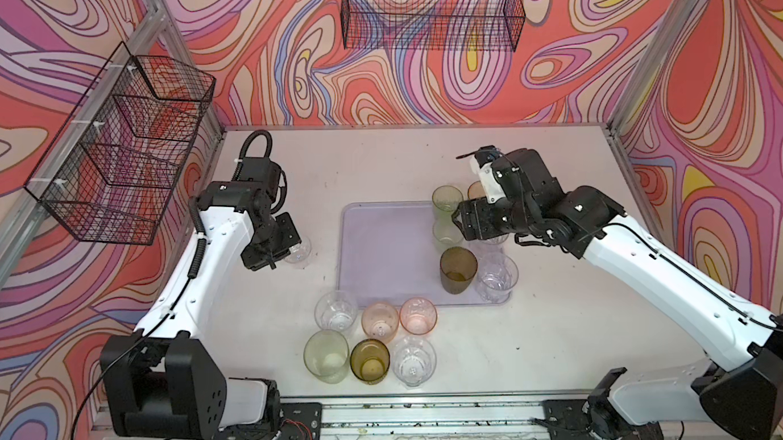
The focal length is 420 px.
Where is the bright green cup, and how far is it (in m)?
(447, 197), 0.980 m
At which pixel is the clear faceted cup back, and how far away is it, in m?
(499, 276), 0.920 m
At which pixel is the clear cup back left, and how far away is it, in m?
(338, 309), 0.869 m
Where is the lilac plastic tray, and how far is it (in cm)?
(386, 251), 96.3 cm
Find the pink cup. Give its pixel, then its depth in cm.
(418, 315), 87.0 cm
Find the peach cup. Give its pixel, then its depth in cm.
(380, 320), 86.2 cm
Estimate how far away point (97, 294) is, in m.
0.779
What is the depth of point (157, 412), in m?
0.419
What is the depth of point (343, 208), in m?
1.047
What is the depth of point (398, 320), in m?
0.801
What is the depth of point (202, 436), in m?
0.423
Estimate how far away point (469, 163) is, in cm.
72.1
